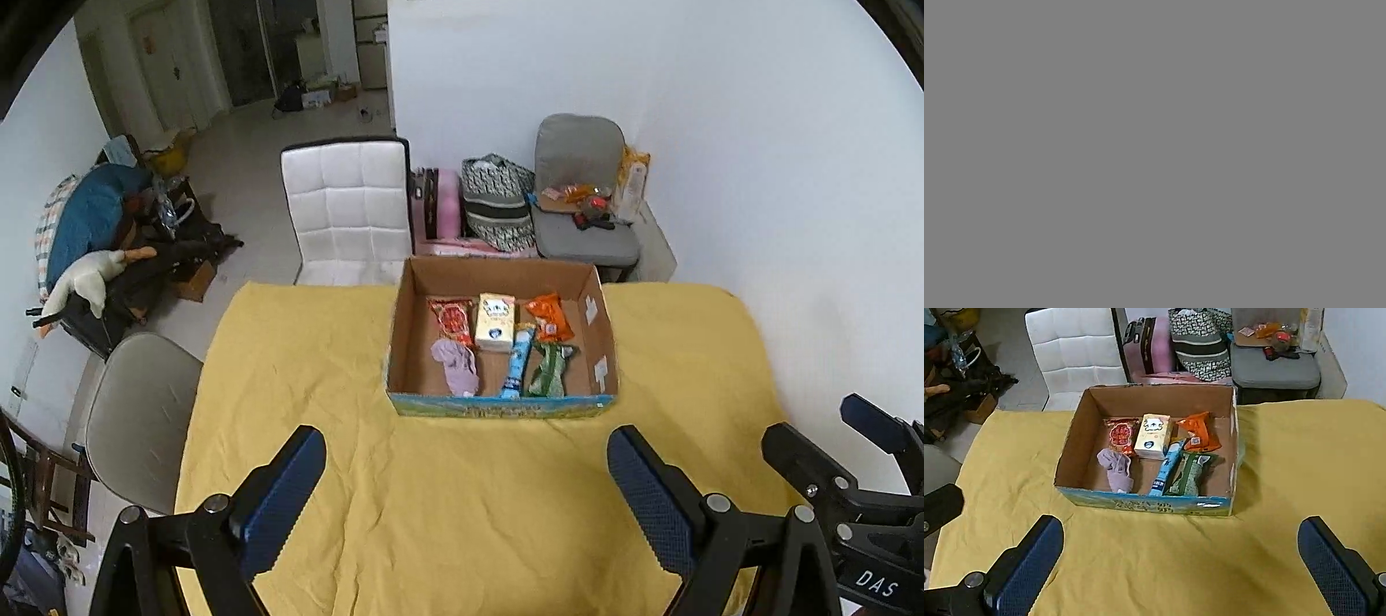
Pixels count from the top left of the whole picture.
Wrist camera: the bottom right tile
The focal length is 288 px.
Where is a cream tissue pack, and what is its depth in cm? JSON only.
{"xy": [1153, 436], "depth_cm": 63.1}
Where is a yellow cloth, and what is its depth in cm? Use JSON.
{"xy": [1205, 586], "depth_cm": 48.0}
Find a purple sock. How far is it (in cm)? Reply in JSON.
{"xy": [1117, 469], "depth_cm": 58.0}
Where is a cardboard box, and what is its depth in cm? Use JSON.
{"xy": [1070, 446], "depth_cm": 58.2}
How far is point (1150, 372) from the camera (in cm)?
141.7
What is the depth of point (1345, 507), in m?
0.51
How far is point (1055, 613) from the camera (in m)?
0.46
